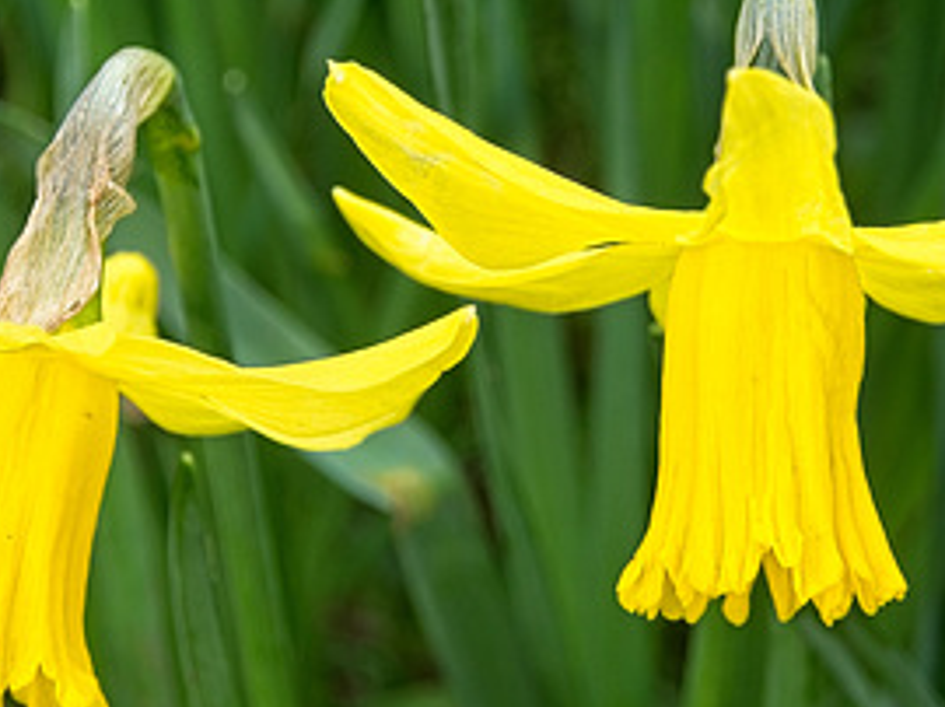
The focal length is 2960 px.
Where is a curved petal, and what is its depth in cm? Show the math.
Position in the image: (484, 183)
Opposite edges: (323, 96), (680, 239)
Size in the image = sqrt((680 - 323)^2 + (239 - 96)^2) = 385 px
Physical size: about 3.2 cm
Depth = focal length * physical size / size in the image = 2960 * 3.2 / 385 = 24.6 cm
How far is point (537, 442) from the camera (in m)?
0.344
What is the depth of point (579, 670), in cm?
35.2
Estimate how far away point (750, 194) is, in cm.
24.4
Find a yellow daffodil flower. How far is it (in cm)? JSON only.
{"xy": [747, 306], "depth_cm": 25.8}
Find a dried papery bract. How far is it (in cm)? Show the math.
Position in the image: (82, 194)
Opposite edges: (22, 323), (145, 50)
Size in the image = sqrt((145 - 22)^2 + (323 - 50)^2) = 299 px
Physical size: about 2.7 cm
Depth = focal length * physical size / size in the image = 2960 * 2.7 / 299 = 26.7 cm
